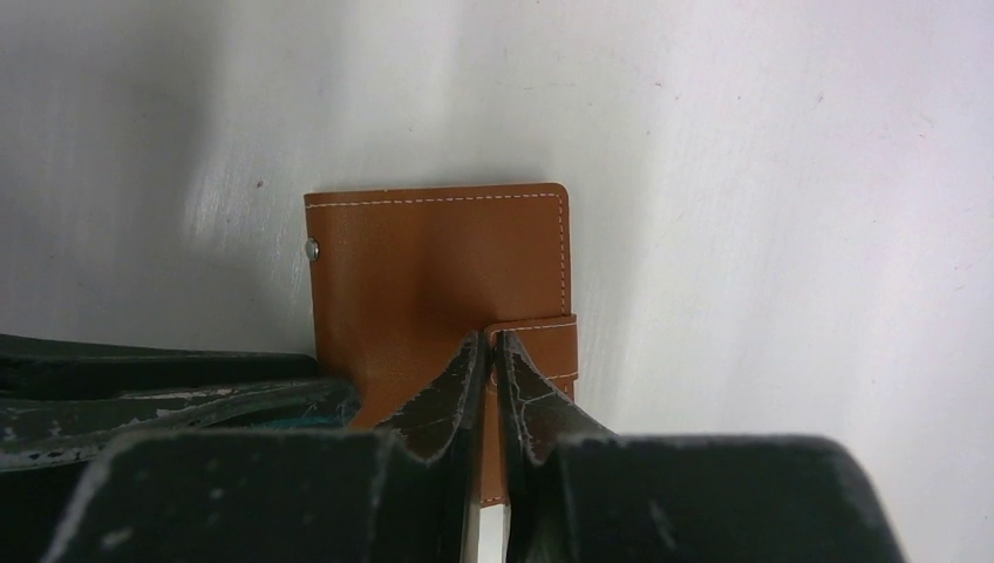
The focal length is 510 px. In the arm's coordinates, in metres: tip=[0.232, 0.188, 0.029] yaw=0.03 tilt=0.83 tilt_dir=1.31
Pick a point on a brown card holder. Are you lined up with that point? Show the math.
Brown card holder: pixel (440, 264)
Where the gripper would land, going straight down: (470, 326)
Offset right in the picture ≈ -0.012 m
Offset up in the picture ≈ 0.022 m
Picture right, in the arm's axes = (cos(yaw), sin(yaw)) = (cos(0.03), sin(0.03)) = (1.000, 0.030)
Picture up, in the arm's axes = (-sin(yaw), cos(yaw)) = (-0.030, 1.000)
Move = offset right × picture right + offset up × picture up = -0.012 × (1.000, 0.030) + 0.022 × (-0.030, 1.000) = (-0.013, 0.022) m
New position = tip + move = (0.232, 0.188) + (-0.013, 0.022) = (0.219, 0.210) m
Distance to move = √((-0.013)² + 0.022²) = 0.026 m
Lined up (within 0.02 m)? 0.026 ≥ 0.02, so no
